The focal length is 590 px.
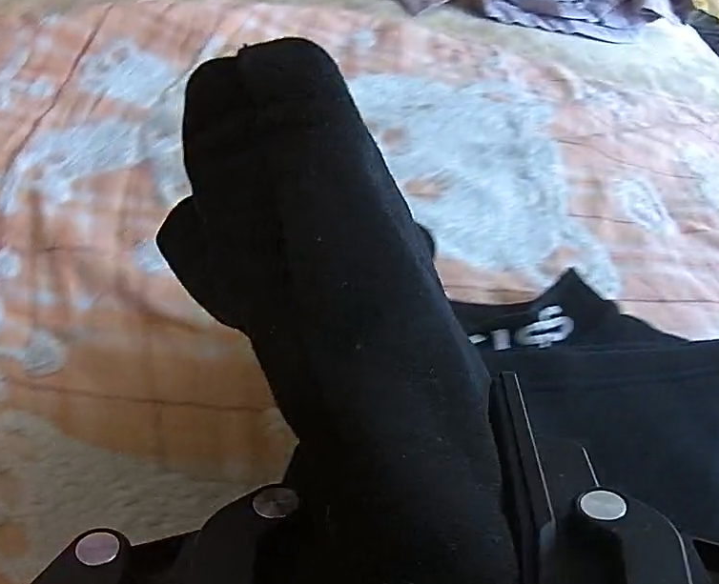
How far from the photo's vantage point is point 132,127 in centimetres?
33.5

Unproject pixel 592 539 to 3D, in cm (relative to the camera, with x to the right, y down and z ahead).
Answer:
(3.0, 3.4, 7.0)

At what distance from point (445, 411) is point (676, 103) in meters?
0.663

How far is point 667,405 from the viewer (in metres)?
0.271

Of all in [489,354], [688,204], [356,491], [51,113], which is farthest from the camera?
[688,204]

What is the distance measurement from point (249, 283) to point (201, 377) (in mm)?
159

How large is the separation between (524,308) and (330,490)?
231 millimetres

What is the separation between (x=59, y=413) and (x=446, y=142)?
30.4 centimetres

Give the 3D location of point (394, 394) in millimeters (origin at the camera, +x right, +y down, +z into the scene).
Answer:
(5, 15, 88)

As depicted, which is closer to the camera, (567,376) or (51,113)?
(567,376)

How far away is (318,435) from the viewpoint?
0.285ft

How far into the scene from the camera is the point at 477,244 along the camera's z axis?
34.4 centimetres

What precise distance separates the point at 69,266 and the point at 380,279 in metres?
0.218

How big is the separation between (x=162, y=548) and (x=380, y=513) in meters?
0.033

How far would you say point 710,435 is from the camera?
26.4cm

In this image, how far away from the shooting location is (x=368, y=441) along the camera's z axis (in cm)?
8.3

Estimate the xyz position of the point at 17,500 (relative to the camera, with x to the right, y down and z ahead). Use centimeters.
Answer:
(-13.4, 8.1, 19.0)

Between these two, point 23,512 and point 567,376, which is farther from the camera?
point 567,376

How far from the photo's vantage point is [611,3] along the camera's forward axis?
2.244 ft

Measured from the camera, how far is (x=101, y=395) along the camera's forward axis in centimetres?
22.7

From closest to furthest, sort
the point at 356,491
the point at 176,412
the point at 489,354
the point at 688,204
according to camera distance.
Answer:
1. the point at 356,491
2. the point at 176,412
3. the point at 489,354
4. the point at 688,204

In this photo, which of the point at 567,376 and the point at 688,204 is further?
the point at 688,204

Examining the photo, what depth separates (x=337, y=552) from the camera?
0.077 meters
